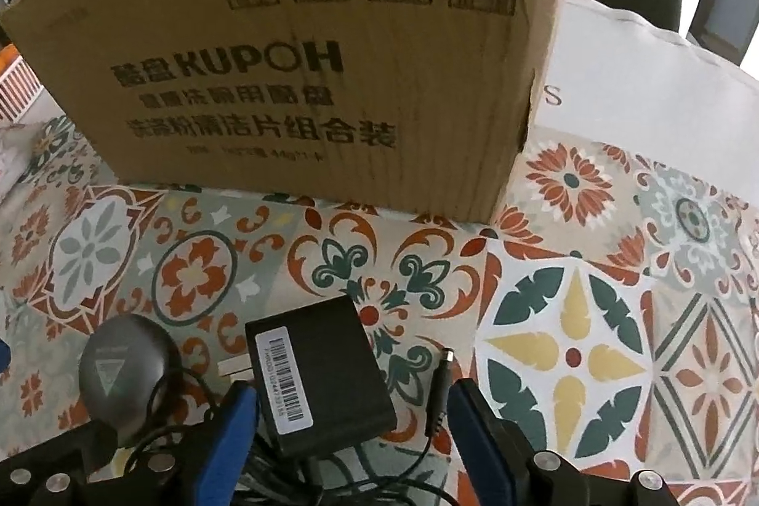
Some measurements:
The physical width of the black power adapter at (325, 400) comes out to 1.5 inches.
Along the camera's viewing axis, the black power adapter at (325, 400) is 4.4 inches out.
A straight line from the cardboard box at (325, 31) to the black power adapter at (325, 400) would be 4.4 inches long.
